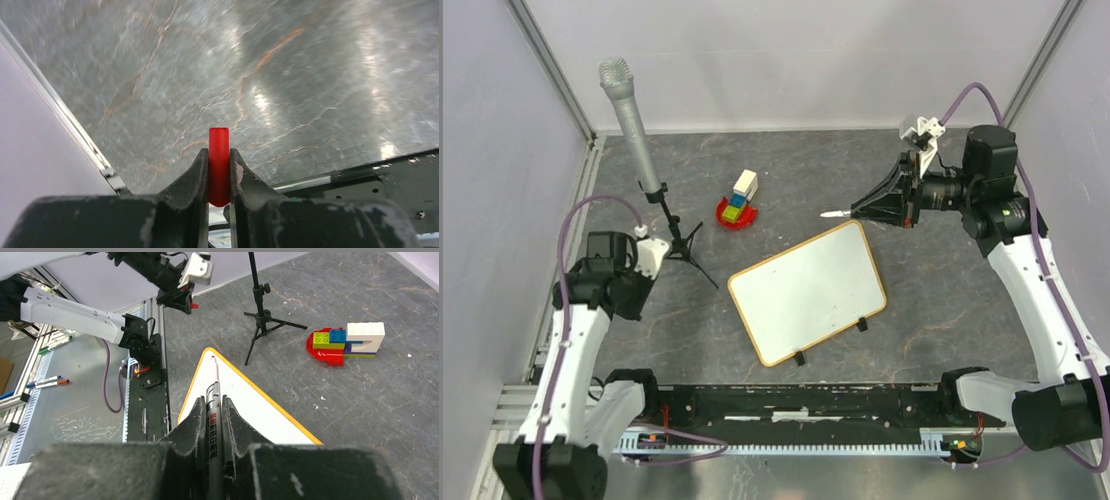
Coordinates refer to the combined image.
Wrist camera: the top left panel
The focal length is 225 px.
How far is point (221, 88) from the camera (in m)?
0.24
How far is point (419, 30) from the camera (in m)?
0.19
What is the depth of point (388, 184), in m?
0.26
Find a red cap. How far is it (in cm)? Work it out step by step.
Position in the image: (219, 147)
Endpoints: (219, 127), (219, 206)
Size in pixels = 206 - 127 = 79 px
Real size ~ 4.2 cm
Distance from the camera = focal length * real size / size in pixels = 225 * 4.2 / 79 = 12.0 cm
